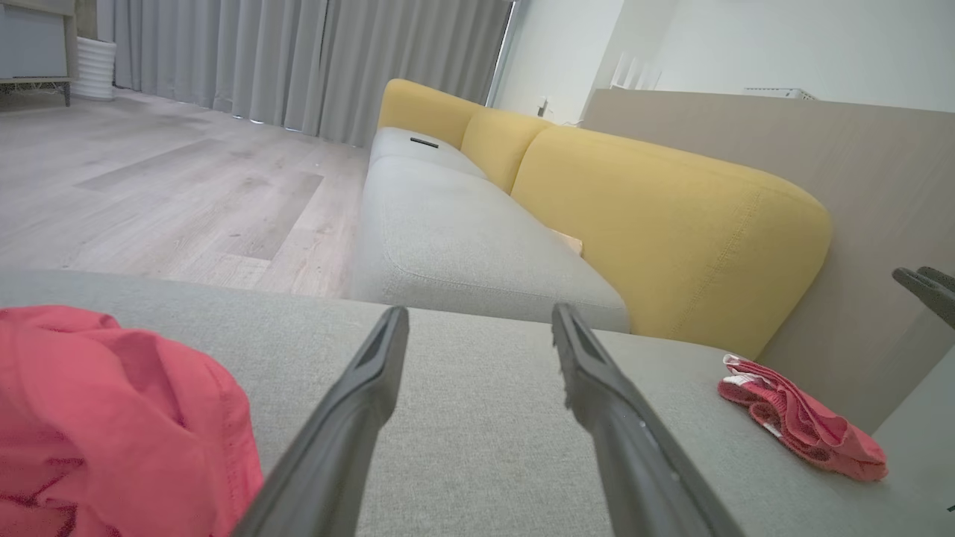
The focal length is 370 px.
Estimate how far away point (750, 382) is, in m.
0.427
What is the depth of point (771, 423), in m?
0.406
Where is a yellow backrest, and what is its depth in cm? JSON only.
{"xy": [704, 233], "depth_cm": 72.1}
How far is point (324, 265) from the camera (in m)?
1.242
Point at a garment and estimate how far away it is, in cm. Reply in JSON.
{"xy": [817, 433], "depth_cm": 35.7}
